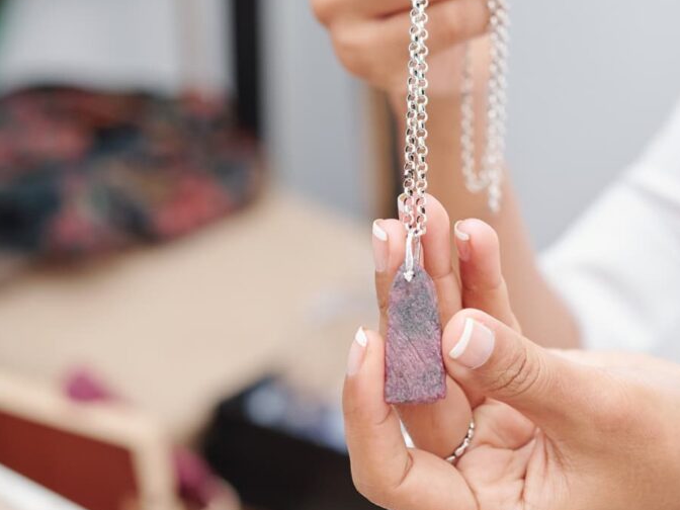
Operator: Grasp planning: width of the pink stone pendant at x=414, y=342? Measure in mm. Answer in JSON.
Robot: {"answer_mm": 16}
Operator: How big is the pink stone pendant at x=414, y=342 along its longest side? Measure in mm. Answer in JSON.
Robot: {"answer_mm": 41}
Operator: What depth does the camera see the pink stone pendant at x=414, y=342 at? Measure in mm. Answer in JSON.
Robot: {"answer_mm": 383}
